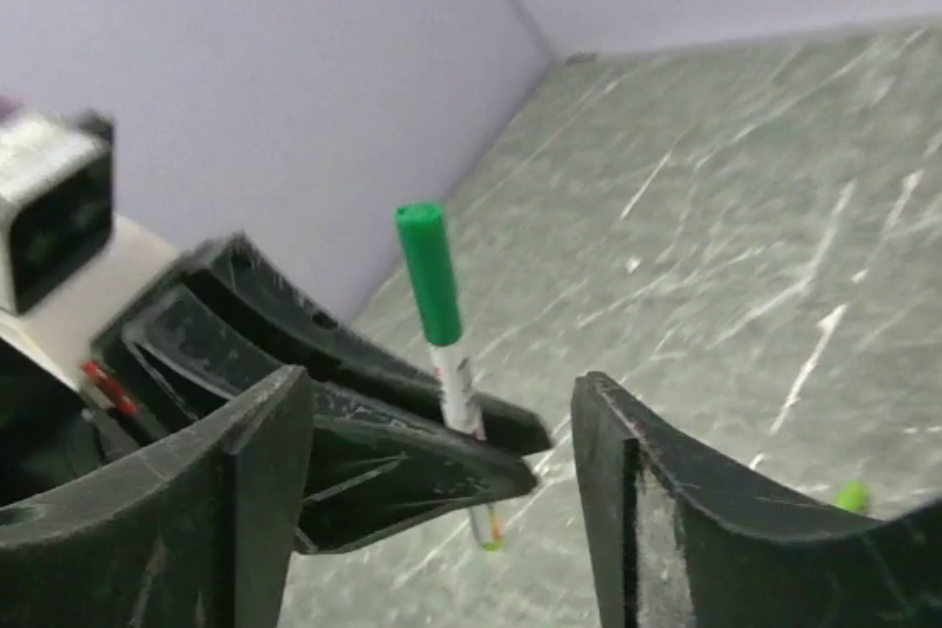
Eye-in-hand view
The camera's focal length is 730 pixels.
fingertip-to-green cap at column 415, row 217 distance:
5 centimetres.
